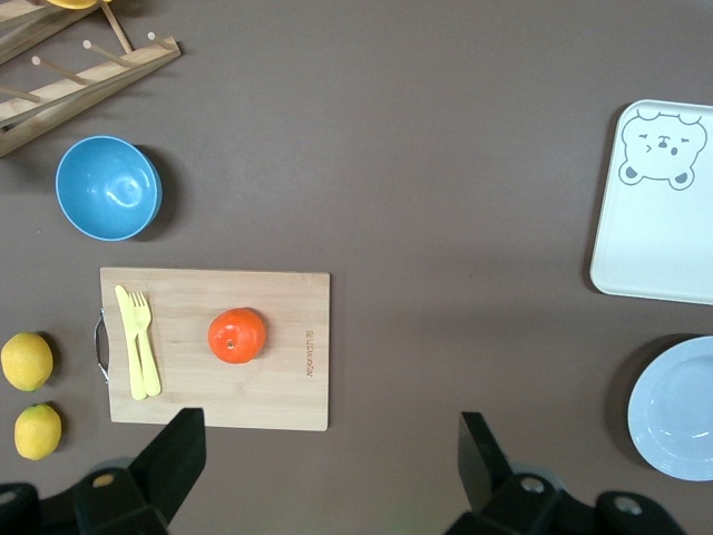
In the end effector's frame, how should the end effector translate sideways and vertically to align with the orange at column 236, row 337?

Move the gripper 6.0 inches left and 2.3 inches down.

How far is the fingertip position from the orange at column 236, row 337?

17.0 inches, roughly.

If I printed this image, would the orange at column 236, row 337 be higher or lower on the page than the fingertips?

In the image, the orange at column 236, row 337 appears higher than the fingertips.

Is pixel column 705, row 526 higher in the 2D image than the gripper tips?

No.

